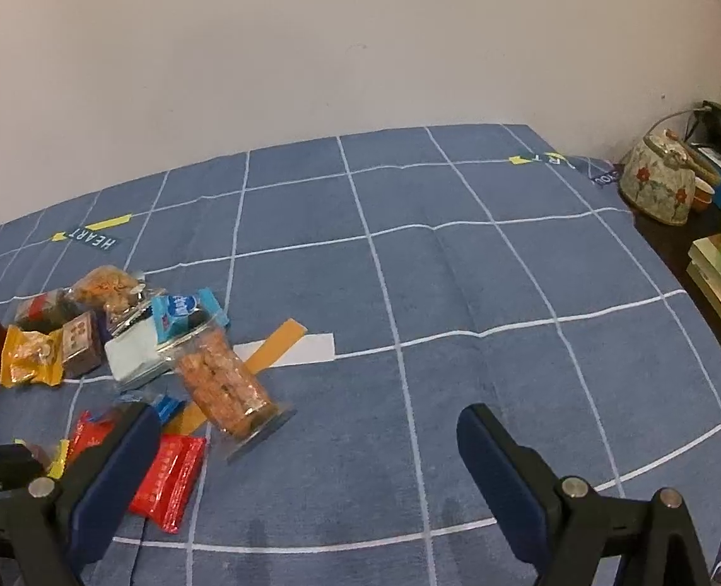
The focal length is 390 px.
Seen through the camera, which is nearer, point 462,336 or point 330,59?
point 462,336

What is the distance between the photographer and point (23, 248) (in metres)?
0.41

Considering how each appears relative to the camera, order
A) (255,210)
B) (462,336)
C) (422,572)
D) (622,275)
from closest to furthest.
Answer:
(422,572), (462,336), (622,275), (255,210)

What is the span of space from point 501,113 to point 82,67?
608mm

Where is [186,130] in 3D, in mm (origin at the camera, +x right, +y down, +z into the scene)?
(-236, -229, 468)

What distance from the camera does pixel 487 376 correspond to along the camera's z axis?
0.780 ft

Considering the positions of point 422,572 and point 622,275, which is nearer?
point 422,572

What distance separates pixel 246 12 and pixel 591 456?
21.83 inches

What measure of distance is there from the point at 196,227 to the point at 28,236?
33.7cm

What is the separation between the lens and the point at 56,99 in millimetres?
378

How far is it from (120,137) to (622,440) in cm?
65.4

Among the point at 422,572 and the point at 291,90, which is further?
the point at 291,90

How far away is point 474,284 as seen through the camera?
29.7 centimetres

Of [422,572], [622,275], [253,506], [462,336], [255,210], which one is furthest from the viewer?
[255,210]

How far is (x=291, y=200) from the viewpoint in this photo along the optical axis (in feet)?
1.32

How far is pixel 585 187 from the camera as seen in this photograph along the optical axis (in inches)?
15.36

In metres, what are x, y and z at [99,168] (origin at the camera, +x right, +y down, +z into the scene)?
(-0.391, -0.195, 0.472)

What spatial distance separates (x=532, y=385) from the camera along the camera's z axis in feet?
0.75

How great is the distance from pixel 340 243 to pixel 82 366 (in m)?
0.24

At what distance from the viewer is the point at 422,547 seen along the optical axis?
16.6 centimetres

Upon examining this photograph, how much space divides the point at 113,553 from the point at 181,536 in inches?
1.93

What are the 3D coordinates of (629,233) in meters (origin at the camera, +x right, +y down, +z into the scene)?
(0.283, -0.061, 0.330)

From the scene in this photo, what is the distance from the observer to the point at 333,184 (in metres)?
0.42
